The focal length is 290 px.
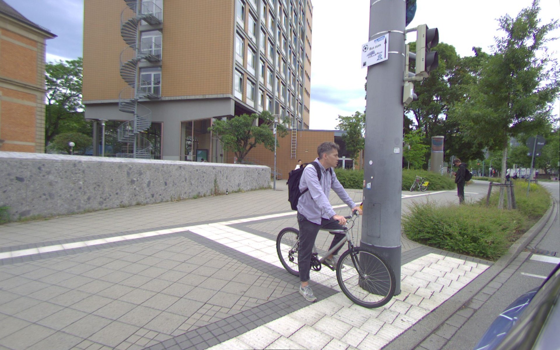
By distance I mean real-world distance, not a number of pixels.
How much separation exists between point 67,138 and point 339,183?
3629cm

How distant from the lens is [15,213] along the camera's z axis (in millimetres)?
6095

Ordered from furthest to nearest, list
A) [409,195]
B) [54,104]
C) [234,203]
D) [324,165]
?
[54,104]
[409,195]
[234,203]
[324,165]

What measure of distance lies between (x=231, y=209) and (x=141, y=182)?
117 inches

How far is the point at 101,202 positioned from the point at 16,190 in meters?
1.90

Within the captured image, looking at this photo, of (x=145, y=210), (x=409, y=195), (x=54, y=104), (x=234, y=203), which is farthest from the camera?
(x=54, y=104)

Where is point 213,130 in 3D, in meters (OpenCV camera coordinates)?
(-5.16, -3.30, 23.98)

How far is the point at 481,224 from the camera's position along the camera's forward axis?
18.2 feet

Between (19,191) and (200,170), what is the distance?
5852 millimetres

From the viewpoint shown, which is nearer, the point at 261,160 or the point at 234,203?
the point at 234,203

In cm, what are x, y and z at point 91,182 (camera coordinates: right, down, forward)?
(-480, 27, 754)

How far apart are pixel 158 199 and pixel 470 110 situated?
1013cm

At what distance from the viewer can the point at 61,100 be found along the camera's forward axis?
47.1 meters

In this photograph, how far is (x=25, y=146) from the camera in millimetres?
21539

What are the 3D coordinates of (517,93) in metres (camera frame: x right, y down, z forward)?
(7.22, -2.26, 8.67)

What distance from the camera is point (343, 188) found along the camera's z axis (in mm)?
3481

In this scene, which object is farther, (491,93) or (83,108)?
(83,108)

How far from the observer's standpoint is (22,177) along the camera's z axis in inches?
242

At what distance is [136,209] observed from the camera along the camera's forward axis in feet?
26.6

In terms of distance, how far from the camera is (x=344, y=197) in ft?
11.4

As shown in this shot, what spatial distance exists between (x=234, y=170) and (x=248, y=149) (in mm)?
13526

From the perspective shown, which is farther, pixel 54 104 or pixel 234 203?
pixel 54 104

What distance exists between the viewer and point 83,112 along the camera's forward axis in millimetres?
32252
